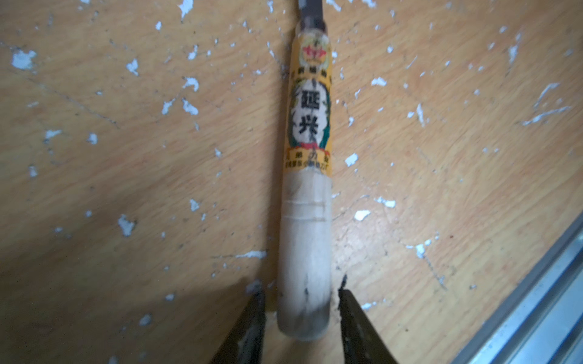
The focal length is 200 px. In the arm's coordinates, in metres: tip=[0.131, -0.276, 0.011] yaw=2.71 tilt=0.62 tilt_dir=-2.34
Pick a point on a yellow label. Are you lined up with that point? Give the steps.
Yellow label: at (306, 152)
Where the gripper would land, going straight down: (298, 300)
Gap right in the image ≈ 0.001 m
Gap up in the image ≈ 0.063 m
Image right, in the arm's axes = (cos(yaw), sin(yaw)) = (cos(2.71), sin(2.71)) = (-0.908, 0.418)
Image up, in the arm's axes = (-sin(yaw), cos(yaw)) = (-0.418, -0.908)
Move = gap right * image right + gap up * image up = 0.001 * (-0.908, 0.418) + 0.063 * (-0.418, -0.908) = (-0.027, -0.057) m
New position = tip + move = (0.131, -0.276) + (-0.027, -0.057) = (0.104, -0.333) m
Distance to move = sqrt((-0.027)^2 + (-0.057)^2) = 0.063 m
Lined up (within 0.02 m)? 0.063 >= 0.02, so no
